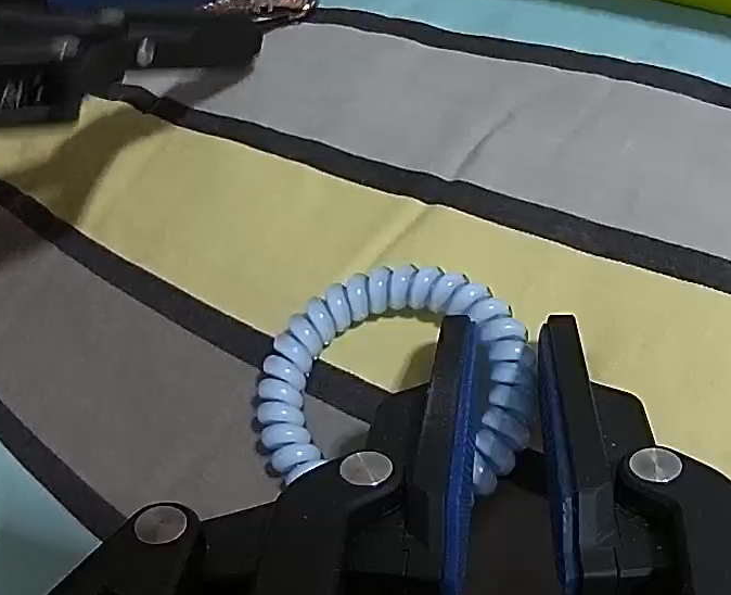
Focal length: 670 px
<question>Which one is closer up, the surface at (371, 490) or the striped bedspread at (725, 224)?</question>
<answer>Going with the surface at (371, 490).</answer>
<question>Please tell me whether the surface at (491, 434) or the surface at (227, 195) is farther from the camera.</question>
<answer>Looks like the surface at (227, 195).</answer>
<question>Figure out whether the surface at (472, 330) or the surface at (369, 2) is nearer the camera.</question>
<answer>The surface at (472, 330).</answer>
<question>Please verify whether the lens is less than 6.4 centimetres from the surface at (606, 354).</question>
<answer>no</answer>
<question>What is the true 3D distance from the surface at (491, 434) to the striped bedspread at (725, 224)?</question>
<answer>~6.8 centimetres</answer>
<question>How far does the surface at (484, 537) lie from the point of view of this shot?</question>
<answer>About 11.1 centimetres.</answer>
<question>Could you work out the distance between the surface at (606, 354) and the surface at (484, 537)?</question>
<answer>~4.2 centimetres</answer>
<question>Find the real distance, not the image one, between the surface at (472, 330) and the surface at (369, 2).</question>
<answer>About 13.1 centimetres, straight-line.</answer>
